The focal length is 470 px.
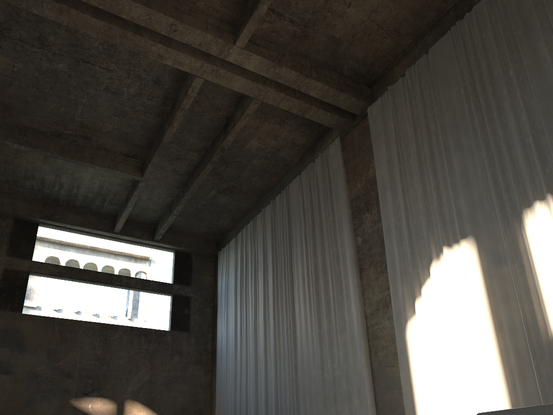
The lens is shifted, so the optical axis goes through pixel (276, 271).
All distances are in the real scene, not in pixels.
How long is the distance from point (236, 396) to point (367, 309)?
6.25 metres

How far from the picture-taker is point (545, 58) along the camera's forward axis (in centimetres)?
726

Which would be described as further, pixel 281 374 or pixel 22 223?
pixel 22 223

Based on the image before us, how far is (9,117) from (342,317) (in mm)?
9691

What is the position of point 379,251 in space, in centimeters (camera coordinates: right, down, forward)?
(220, -43, 1013)

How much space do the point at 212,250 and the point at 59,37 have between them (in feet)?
31.7

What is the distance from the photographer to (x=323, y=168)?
12350 mm

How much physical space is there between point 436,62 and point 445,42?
0.38m

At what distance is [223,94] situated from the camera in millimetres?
11493

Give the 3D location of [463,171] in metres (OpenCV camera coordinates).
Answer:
(3.26, -1.75, 8.27)

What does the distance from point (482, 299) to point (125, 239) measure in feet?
41.6

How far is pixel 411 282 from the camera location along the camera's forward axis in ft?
29.2

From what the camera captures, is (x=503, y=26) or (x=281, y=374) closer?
(x=503, y=26)

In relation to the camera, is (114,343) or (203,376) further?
(203,376)

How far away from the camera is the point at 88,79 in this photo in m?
10.9

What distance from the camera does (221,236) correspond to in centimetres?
1831

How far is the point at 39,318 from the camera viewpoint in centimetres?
1474

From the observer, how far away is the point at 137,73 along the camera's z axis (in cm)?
1083

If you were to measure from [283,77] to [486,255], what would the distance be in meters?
5.79

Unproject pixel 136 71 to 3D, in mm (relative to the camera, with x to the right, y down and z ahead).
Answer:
(-3176, -4545, 10757)

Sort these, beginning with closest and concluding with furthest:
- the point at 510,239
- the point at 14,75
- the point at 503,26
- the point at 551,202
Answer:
the point at 551,202 < the point at 510,239 < the point at 503,26 < the point at 14,75

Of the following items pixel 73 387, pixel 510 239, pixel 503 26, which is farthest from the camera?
pixel 73 387

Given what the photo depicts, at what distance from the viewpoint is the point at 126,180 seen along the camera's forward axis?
48.3 ft
